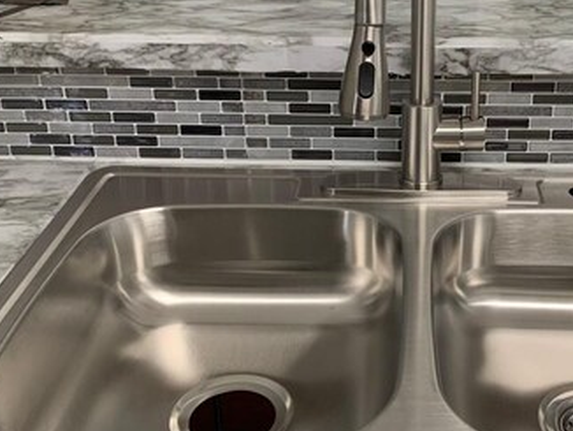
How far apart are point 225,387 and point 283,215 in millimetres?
210

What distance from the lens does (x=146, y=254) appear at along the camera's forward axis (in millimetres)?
1103

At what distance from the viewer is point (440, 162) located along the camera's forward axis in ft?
3.51

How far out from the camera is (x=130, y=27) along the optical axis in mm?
1101

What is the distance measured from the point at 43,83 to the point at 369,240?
443mm

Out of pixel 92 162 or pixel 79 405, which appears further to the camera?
pixel 92 162

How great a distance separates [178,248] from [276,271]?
120 millimetres

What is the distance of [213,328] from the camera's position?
3.55 ft

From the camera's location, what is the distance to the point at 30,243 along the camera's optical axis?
3.30 ft

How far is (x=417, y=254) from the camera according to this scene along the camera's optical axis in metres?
0.96

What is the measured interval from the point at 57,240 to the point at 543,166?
0.58m

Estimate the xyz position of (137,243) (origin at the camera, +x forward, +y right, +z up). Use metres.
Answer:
(1.09, -0.17, -0.03)

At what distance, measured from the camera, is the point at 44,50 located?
3.57 feet

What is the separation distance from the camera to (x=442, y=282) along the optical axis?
1028 millimetres

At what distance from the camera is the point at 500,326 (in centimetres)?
104

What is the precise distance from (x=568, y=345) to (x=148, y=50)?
0.59 meters

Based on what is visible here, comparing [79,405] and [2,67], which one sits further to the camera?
[2,67]

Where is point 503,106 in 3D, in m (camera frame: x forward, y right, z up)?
(1.07, 0.26, 0.13)

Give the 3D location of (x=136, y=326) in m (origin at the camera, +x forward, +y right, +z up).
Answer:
(1.08, -0.17, -0.13)

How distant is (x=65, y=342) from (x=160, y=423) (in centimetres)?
13
